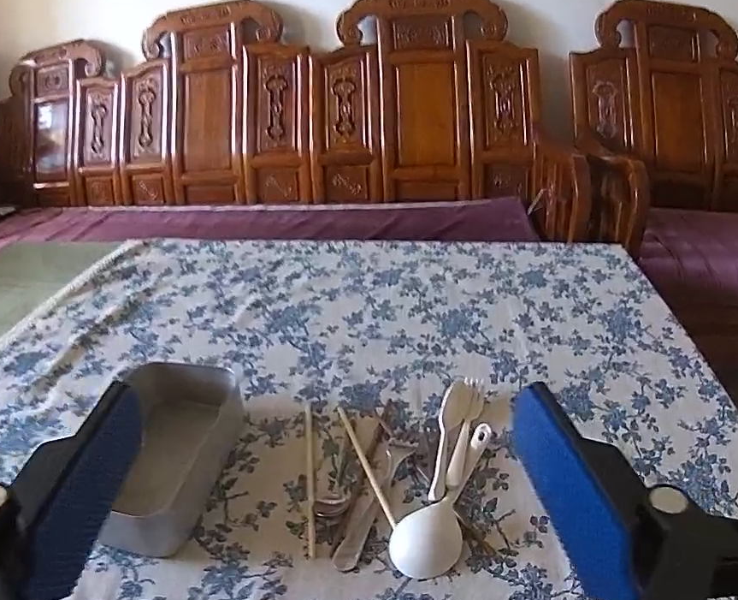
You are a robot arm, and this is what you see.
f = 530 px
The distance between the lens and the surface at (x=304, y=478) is 453 millimetres.
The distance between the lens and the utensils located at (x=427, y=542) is 361 millimetres.
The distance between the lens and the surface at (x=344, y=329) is 688 millimetres.
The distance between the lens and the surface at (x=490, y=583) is 345 millimetres.
